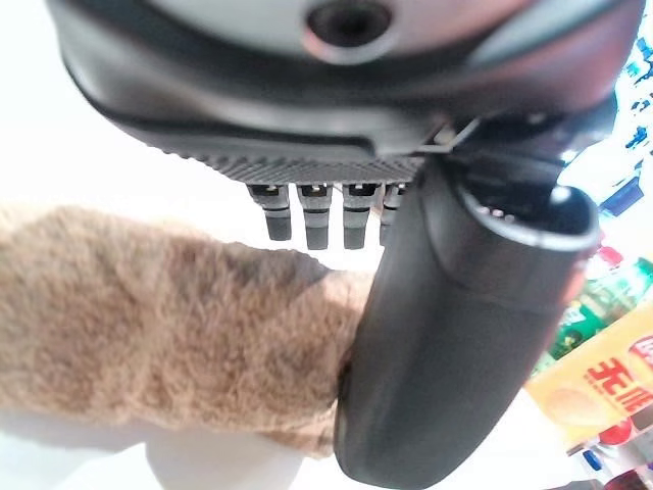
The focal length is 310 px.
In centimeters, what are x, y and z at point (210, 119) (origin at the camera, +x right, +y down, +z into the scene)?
(-2.3, -2.5, 5.5)

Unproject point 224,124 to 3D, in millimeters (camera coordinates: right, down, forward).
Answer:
(-21, -24, 56)

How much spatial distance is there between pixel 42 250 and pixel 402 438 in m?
0.122

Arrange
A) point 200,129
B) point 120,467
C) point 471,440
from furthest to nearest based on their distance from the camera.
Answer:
point 120,467
point 471,440
point 200,129

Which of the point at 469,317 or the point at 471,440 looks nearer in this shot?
the point at 469,317

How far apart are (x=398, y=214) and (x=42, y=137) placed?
0.739ft

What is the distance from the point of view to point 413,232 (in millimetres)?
63

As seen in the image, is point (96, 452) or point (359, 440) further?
point (96, 452)

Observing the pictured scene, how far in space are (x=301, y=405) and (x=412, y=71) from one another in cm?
8.9

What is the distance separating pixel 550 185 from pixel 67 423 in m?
0.171

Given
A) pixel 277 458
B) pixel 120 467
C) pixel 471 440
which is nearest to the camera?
pixel 471 440

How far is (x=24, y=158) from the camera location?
167mm

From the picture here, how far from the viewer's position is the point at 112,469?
11.0 centimetres

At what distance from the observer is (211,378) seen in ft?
0.314

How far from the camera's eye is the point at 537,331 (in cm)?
6.1

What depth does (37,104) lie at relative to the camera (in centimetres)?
17.6

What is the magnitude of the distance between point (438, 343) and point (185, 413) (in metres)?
0.088

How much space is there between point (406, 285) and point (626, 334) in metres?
0.321

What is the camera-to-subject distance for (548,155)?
5.5 cm

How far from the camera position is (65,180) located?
20.3 cm

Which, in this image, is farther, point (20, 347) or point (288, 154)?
point (20, 347)

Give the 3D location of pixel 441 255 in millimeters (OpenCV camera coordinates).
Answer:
(19, 0, 57)

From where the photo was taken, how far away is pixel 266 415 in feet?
0.313
